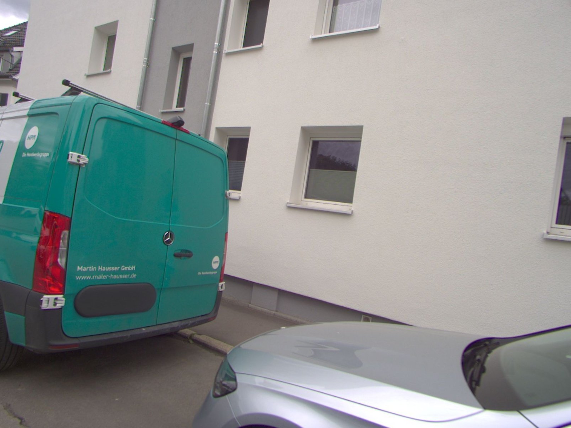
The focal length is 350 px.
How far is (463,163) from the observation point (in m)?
4.56

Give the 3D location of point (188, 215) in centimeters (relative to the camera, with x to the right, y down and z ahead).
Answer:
(-95, 2, 343)

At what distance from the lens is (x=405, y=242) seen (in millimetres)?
4812

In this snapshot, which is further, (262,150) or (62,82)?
(262,150)

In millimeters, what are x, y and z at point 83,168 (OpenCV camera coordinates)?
(-1515, -331, 2658)

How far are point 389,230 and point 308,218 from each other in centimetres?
130

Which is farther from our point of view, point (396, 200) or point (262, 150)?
point (262, 150)

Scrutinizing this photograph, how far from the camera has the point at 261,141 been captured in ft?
20.5

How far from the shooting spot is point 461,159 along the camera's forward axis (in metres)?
4.56

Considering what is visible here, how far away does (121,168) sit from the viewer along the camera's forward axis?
9.37 feet

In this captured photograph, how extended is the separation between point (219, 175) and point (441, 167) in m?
2.92

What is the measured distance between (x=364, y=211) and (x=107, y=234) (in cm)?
350

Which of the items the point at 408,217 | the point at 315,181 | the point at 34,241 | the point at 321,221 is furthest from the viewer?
the point at 315,181

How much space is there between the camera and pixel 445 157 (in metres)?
4.68

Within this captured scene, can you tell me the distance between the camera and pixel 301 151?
592 centimetres

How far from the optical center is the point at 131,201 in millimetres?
2919

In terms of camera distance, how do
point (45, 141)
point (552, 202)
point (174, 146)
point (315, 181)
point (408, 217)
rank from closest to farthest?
1. point (45, 141)
2. point (174, 146)
3. point (552, 202)
4. point (408, 217)
5. point (315, 181)

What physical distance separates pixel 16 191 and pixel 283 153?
3885 mm

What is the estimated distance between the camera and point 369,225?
5095 mm

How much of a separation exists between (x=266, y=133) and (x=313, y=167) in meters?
1.00

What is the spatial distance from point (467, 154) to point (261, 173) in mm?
3205

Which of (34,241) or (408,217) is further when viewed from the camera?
(408,217)

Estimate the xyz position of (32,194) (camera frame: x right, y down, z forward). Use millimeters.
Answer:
(-1961, -146, 2740)
